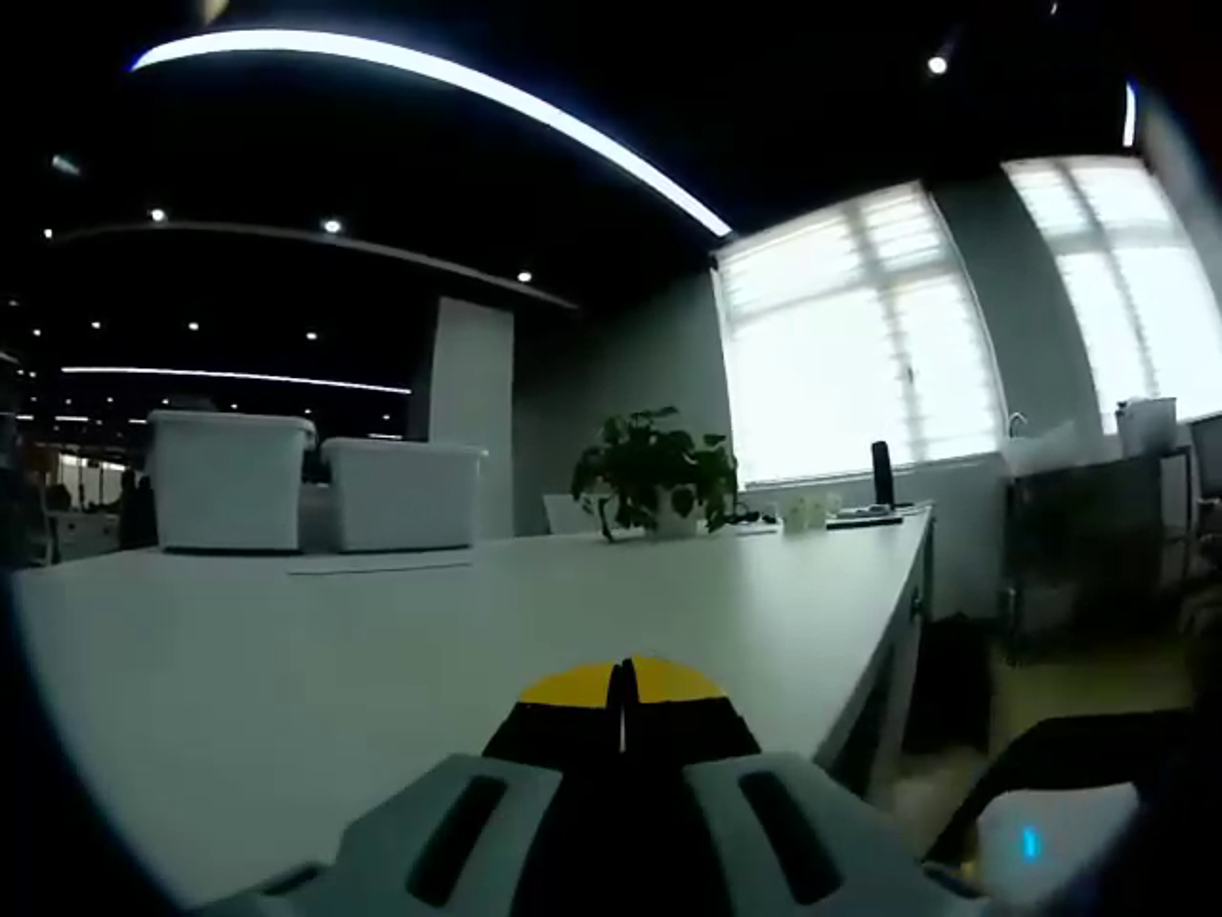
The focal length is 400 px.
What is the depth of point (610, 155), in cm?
162.6
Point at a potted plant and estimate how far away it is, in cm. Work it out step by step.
Position in the image: (655, 472)
Endpoints: (574, 477), (736, 468)
Size in the image = sqrt((736 - 574)^2 + (477 - 468)^2) = 162 px
Actual size ≈ 39.4 cm
Depth = focal length * actual size / size in the image = 400 * 39.4 / 162 = 97.3 cm
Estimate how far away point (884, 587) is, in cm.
24.5
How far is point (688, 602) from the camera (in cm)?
30.6
